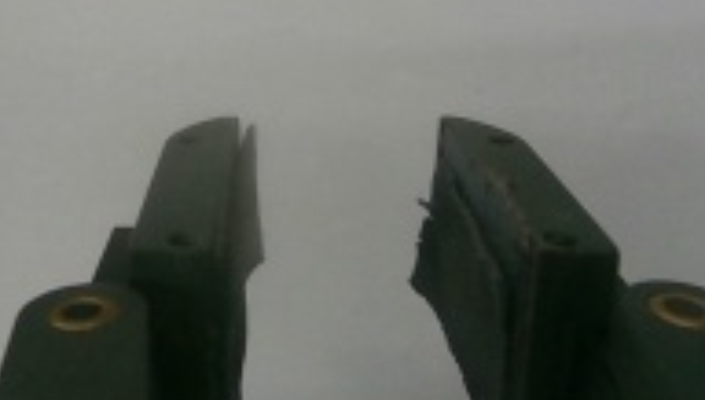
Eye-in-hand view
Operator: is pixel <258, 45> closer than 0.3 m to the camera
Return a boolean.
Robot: true
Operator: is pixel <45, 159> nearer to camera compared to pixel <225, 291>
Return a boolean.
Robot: false
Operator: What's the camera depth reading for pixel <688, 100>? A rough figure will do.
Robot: 0.16 m
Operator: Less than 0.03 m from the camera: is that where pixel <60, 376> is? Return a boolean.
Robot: false
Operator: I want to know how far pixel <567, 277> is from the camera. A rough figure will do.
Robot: 0.07 m
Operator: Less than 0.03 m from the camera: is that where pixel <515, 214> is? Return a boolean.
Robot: false
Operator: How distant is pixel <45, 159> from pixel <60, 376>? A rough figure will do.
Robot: 0.14 m
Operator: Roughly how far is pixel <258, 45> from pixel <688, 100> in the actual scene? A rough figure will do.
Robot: 0.09 m
